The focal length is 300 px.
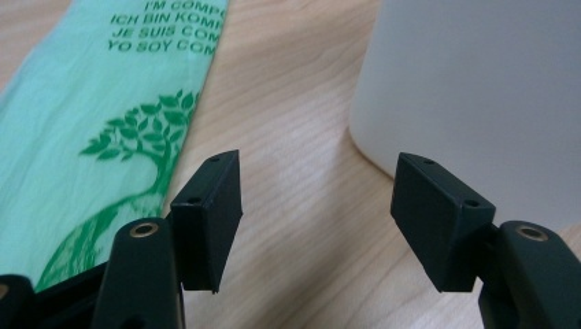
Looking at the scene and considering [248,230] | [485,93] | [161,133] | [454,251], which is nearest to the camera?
[454,251]

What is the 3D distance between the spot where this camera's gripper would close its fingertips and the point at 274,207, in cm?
3.3

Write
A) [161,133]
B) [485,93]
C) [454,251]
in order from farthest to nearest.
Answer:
[161,133], [485,93], [454,251]

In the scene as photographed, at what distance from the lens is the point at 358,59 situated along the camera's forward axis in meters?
0.200

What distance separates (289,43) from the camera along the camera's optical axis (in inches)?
7.96

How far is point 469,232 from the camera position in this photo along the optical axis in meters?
0.072

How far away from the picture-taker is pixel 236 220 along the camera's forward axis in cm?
10.0

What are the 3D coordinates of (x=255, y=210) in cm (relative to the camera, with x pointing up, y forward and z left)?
(-2.1, 13.7, 1.6)

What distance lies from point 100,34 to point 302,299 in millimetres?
203

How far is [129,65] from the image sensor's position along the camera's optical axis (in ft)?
0.593

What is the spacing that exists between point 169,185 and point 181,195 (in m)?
0.072

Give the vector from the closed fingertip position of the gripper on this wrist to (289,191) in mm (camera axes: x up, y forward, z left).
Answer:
(-5, 30, 10)

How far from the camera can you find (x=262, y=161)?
152 mm

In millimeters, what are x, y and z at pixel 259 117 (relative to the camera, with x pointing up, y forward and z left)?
(27, 166, 17)

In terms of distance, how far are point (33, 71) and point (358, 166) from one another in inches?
7.59

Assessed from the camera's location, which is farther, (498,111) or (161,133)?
(161,133)

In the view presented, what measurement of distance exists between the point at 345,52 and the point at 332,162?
0.296 ft

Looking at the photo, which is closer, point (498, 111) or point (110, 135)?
point (498, 111)

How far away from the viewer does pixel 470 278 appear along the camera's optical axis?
0.076 metres

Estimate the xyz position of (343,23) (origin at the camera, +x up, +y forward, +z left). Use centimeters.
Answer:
(10.4, 21.9, -3.9)

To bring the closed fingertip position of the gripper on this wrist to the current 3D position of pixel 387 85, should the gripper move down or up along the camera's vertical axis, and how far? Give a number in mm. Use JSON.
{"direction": "up", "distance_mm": 40}

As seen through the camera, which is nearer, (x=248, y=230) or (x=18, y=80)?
(x=248, y=230)

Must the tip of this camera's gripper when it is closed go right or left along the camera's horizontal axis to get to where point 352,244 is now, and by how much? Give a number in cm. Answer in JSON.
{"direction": "right", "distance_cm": 1.8}

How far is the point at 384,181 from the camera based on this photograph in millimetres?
151

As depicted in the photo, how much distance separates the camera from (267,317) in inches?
4.52
